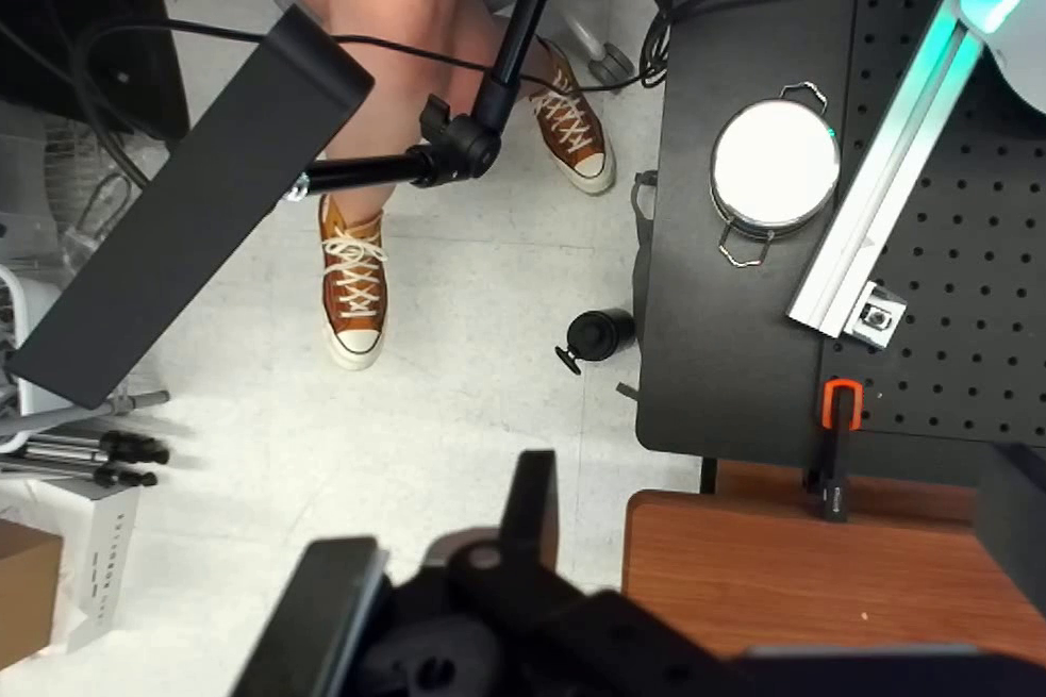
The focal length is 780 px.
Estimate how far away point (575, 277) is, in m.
1.481
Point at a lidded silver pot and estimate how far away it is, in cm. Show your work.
Location: (775, 164)
Edges: (725, 122), (811, 217)
Apparent size = √((811 - 725)² + (217 - 122)²) = 128 px
Physical size ≈ 8.6 cm
Distance = focal length · physical size / apparent size = 780 · 8.6 / 128 = 52.4 cm
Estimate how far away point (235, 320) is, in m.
1.581
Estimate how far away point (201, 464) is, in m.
1.629
